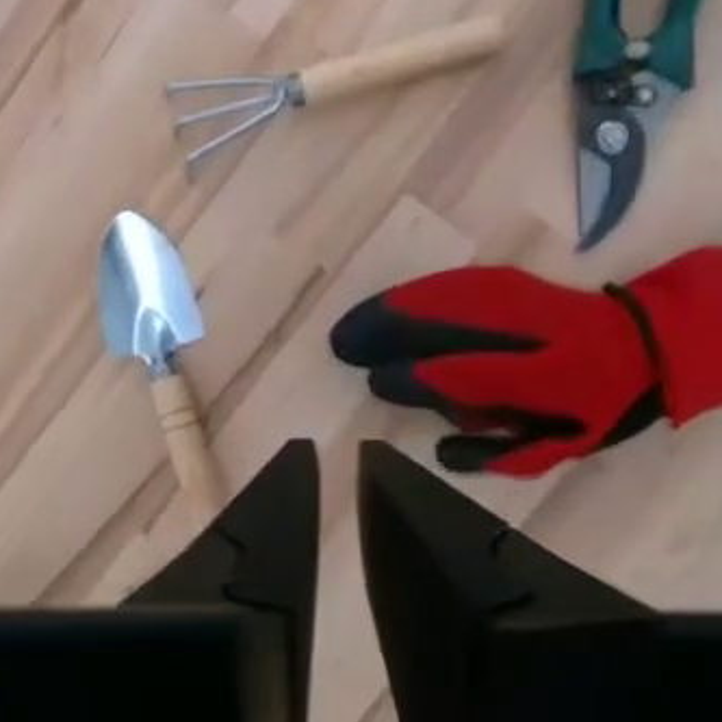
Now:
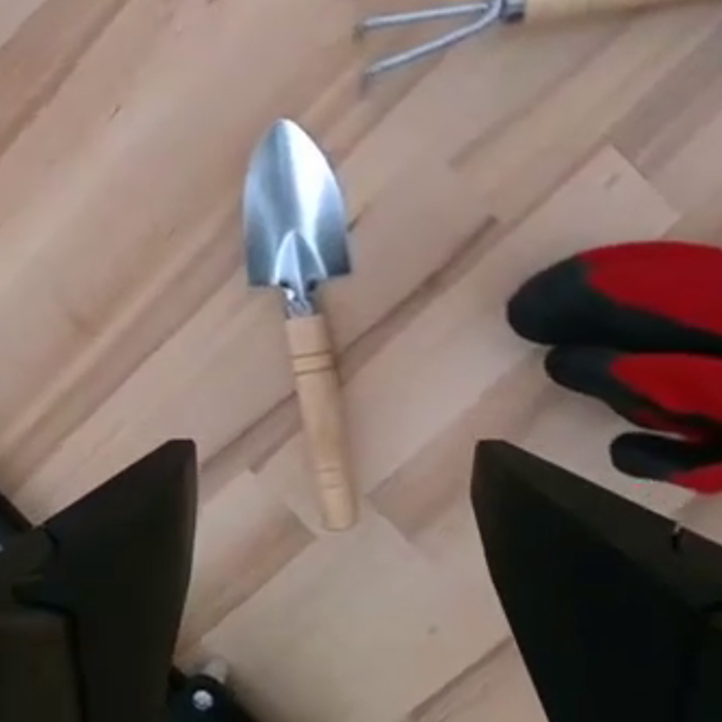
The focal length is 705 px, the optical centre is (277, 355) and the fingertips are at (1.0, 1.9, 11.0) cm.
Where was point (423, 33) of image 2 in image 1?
[228, 125]
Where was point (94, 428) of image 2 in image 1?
out of view
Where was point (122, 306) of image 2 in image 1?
[8, 396]
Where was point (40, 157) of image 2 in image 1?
out of view
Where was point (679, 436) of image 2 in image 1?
[504, 433]
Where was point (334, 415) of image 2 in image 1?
[204, 466]
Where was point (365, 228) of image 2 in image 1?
[212, 293]
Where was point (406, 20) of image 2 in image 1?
[208, 116]
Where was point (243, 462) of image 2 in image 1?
[135, 526]
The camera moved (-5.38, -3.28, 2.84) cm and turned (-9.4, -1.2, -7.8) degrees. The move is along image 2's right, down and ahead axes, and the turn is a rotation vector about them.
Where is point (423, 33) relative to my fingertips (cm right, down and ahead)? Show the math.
In image 1: (228, 125)
Lens distortion: small
Without the rotation = (228, 125) rotated by (9.4, 1.2, 7.8) degrees = (282, -15)
Shift in x = 282 − 423 = -141 px
Pixels from centre = 282 − 277 = 5 px
Depth = (focal length × move right − pixels from centre × move ahead) ÷ shift = (705 × (-5.38) − 5 × 2.84) ÷ (-141) = (-3792.9 − 14.2) ÷ (-141) = -3807.1 ÷ (-141) = 27.0 cm
Right of the camera = (x − centre x) × depth ÷ focal length = (423 − 277) × 27.0 ÷ 705 = 5.6 cm
Down from the camera = (y − centre y) × depth ÷ focal length = (33 − 355) × 27.0 ÷ 705 = -12.3 cm
Offset = (right, down, depth) − fingertips = (5.6, -12.3, 27.0) − (1.0, 1.9, 11.0) = (4.6, -14.2, 16.0) cm
Would the fingertips close on that exact spot? no
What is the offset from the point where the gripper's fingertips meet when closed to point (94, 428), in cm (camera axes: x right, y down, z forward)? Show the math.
In image 1: out of view, so can't triangulate
Depth ≈ 33.2 cm
Right of the camera = (x − centre x) × depth ÷ focal length = (94 − 277) × 33.2 ÷ 705 = -8.6 cm
Down from the camera = (y − centre y) × depth ÷ focal length = (428 − 355) × 33.2 ÷ 705 = 3.4 cm
Offset = (right, down, depth) − fingertips = (-8.6, 3.4, 33.2) − (1.0, 1.9, 11.0) = (-9.6, 1.5, 22.2) cm
Would the fingertips close on that exact spot? no
